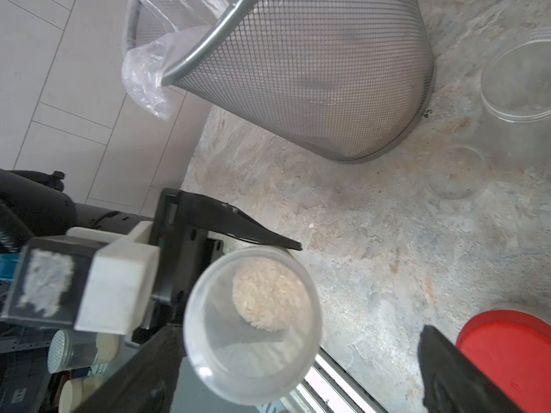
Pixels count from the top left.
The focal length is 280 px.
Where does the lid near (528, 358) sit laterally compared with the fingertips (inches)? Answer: right: 5 in
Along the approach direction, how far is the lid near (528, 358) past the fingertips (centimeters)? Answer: 4 cm
